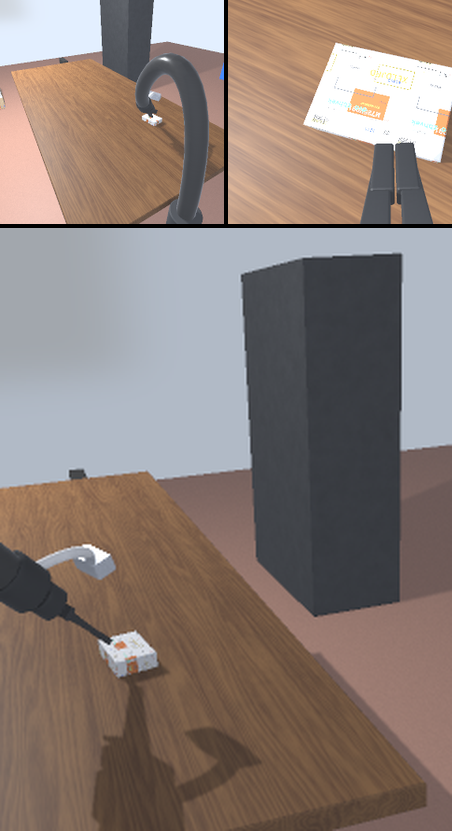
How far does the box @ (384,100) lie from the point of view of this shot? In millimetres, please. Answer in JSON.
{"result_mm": 131}
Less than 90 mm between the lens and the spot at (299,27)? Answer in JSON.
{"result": false}
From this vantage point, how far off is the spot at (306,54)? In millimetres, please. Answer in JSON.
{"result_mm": 181}
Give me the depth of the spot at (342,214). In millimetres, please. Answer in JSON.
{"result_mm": 146}
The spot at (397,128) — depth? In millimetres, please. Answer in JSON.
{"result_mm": 125}
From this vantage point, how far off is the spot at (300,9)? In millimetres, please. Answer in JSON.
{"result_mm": 194}
